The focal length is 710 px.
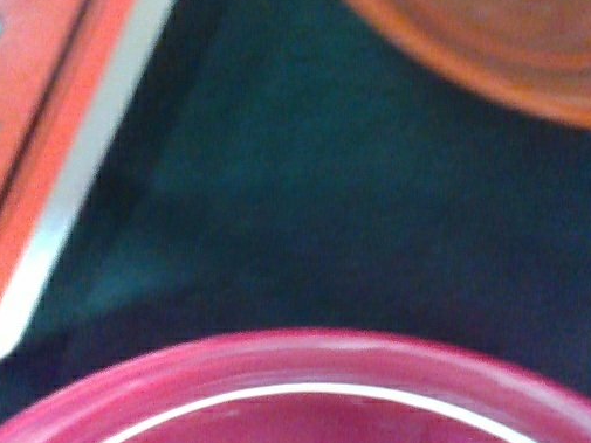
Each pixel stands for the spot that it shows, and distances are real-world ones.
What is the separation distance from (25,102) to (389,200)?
70 millimetres

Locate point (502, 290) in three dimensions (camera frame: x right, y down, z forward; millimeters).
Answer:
(41, 14, 139)

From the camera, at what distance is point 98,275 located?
143mm

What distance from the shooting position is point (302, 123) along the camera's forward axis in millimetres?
140

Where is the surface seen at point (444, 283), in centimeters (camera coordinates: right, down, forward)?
(2.9, 1.2, 13.9)

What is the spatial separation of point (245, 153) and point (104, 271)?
0.119 ft

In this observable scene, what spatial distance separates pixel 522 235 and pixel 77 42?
9.1cm

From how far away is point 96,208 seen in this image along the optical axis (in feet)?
0.468

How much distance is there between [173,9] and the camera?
0.464 ft

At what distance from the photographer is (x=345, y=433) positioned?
0.448ft

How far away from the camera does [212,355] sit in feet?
0.404

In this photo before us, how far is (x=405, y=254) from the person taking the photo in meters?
0.139

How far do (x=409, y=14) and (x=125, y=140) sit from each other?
0.061m

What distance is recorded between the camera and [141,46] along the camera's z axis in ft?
0.451

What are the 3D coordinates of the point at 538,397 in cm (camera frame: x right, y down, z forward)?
(4.1, 3.0, 12.1)

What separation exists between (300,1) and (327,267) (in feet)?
0.173

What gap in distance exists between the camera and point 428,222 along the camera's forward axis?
0.457 feet
